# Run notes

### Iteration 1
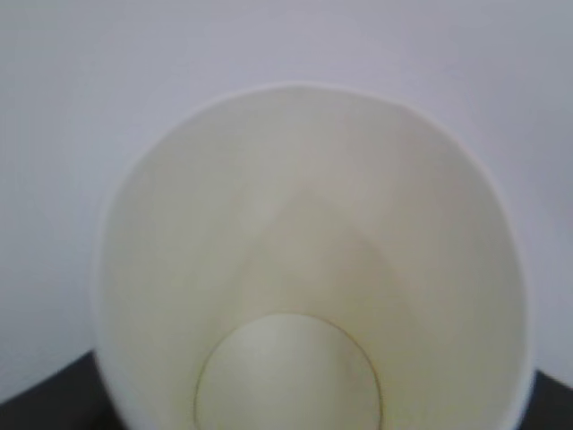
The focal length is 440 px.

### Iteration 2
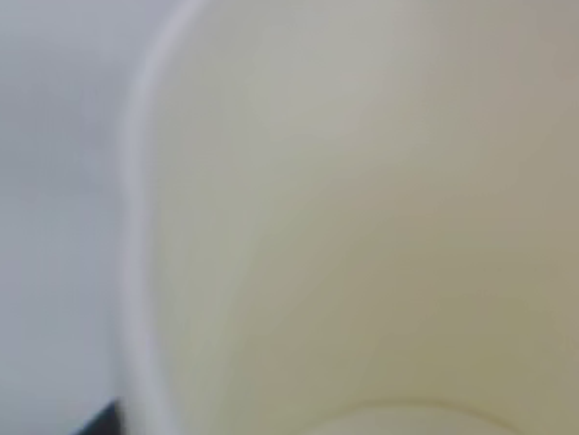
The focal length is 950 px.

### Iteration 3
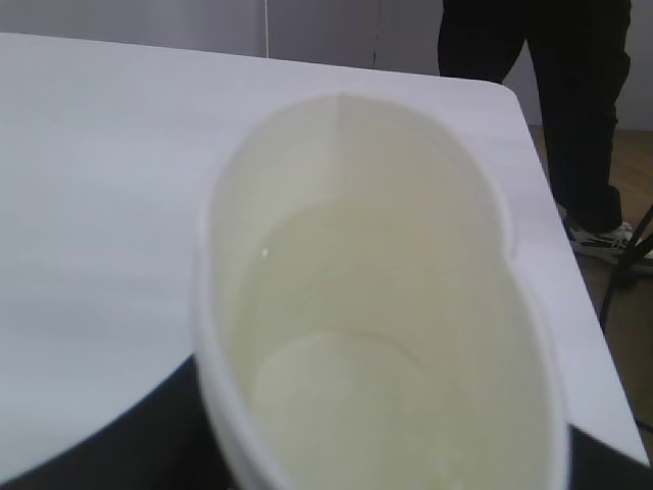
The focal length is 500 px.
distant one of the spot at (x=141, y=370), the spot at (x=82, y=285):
the spot at (x=82, y=285)
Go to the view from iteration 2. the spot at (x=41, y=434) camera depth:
19.7 cm
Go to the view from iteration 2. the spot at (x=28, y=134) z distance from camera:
24.9 cm
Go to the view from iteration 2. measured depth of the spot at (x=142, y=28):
27.9 cm
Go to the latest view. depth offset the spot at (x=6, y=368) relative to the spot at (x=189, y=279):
-4.5 cm
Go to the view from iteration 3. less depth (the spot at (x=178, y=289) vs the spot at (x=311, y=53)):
the spot at (x=178, y=289)
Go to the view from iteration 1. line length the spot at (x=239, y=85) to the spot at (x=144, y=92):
5.1 cm
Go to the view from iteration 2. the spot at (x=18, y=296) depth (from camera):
21.7 cm
